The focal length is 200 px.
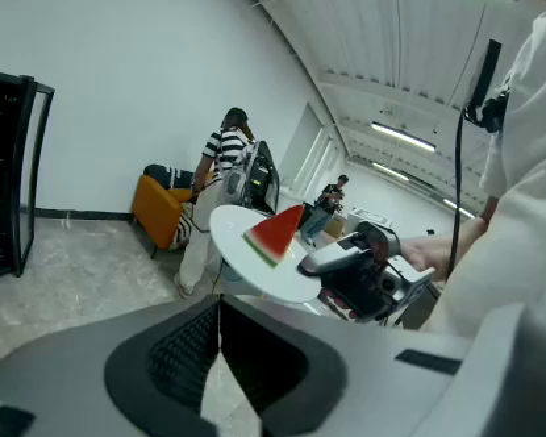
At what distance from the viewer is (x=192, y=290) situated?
1322 mm

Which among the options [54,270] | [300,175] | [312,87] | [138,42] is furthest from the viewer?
[300,175]

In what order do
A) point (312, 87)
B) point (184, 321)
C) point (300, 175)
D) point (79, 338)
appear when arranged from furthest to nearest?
point (300, 175)
point (312, 87)
point (184, 321)
point (79, 338)

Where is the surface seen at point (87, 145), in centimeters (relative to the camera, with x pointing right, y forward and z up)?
(-135.0, 99.7, 53.6)

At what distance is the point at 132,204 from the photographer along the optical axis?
5.153ft

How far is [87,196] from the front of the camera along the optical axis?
1176 mm

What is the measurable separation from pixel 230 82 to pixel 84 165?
1.631 metres

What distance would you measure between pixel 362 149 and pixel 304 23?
3532 mm

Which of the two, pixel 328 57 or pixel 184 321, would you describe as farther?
pixel 328 57

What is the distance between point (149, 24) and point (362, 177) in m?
5.158

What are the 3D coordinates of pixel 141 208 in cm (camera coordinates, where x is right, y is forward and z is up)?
(-114.8, 149.4, 7.1)

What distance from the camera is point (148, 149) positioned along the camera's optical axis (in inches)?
56.71

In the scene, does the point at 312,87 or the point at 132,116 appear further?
the point at 312,87

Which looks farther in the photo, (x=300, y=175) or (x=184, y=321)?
(x=300, y=175)

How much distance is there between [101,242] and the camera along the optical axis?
1167 millimetres

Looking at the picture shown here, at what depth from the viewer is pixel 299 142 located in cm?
355.7

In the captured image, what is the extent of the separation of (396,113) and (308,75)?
1553 millimetres

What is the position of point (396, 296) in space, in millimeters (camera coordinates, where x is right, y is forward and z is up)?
(160, 241, -99)

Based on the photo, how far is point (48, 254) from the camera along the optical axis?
0.744 metres

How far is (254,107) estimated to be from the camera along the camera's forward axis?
2.227 m

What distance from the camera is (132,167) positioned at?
1.401 meters

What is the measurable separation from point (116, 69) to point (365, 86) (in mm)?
3023

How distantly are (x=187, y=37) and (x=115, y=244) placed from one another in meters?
1.857
